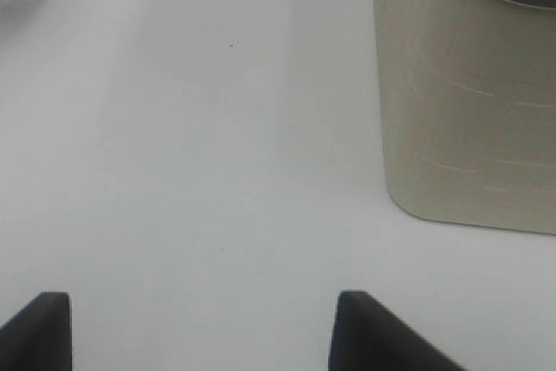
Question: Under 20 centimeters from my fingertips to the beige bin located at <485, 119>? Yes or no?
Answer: no

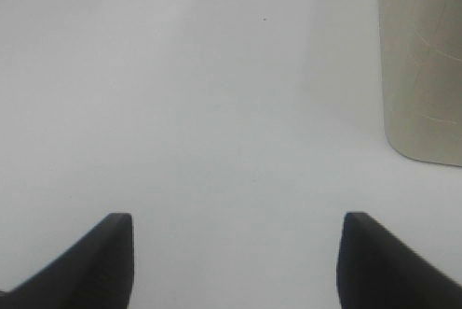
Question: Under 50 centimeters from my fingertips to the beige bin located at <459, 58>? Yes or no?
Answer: yes

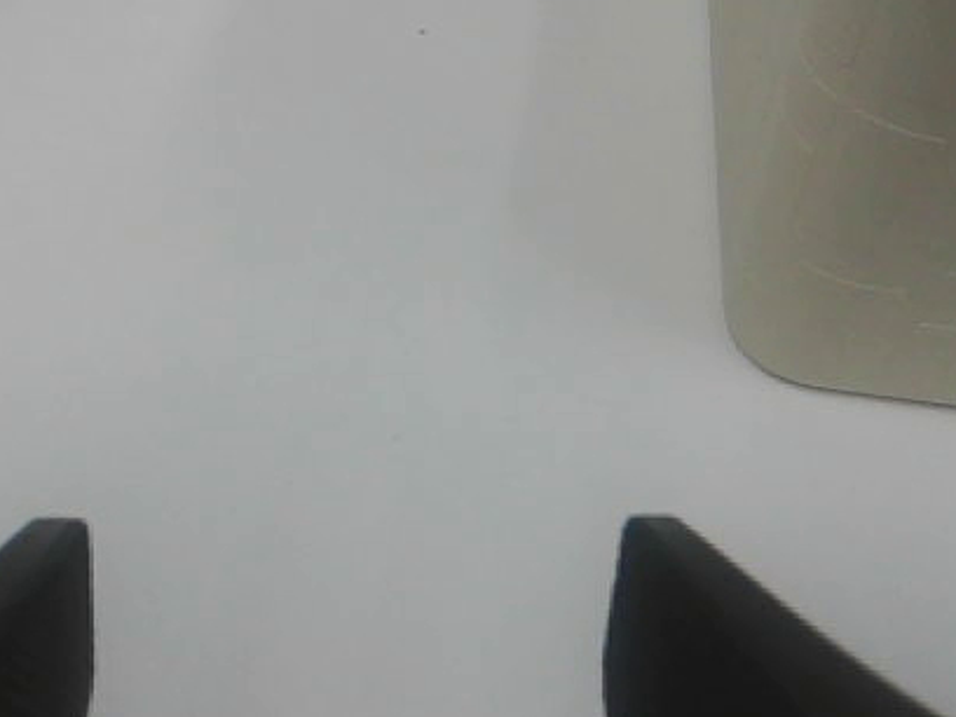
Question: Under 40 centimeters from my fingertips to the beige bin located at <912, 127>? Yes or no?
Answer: yes

